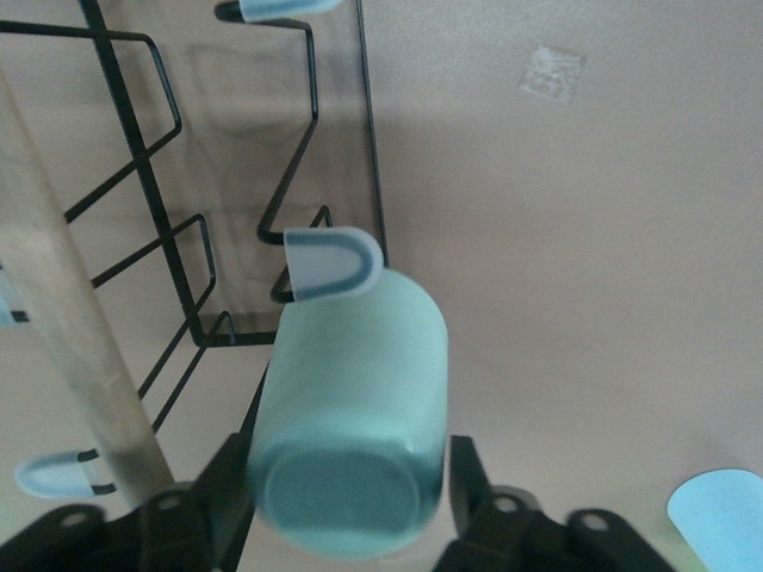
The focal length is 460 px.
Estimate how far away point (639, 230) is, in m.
0.270
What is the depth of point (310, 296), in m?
0.124
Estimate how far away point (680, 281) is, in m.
0.284
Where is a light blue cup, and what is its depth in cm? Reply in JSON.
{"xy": [348, 443], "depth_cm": 12.2}
